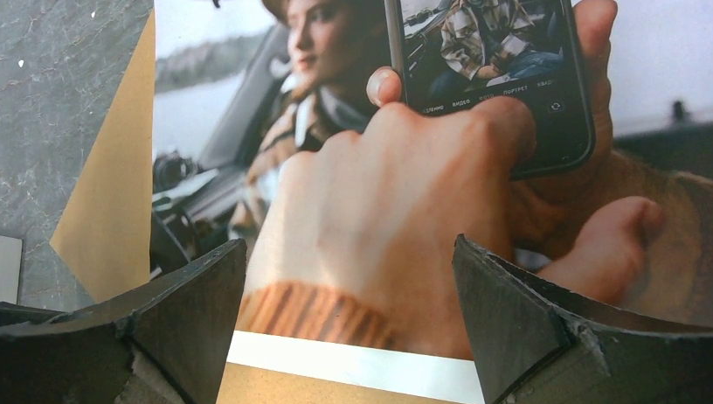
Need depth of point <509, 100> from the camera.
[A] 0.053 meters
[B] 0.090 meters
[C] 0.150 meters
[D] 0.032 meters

[C] 0.150 meters

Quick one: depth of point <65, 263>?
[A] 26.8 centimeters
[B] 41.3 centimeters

[A] 26.8 centimeters

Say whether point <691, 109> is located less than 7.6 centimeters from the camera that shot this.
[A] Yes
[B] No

[B] No

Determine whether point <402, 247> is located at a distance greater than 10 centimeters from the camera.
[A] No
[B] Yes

[B] Yes

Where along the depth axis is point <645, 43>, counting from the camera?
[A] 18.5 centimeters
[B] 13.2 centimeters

[B] 13.2 centimeters

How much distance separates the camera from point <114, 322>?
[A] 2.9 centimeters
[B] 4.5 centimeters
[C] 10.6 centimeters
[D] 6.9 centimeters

[D] 6.9 centimeters

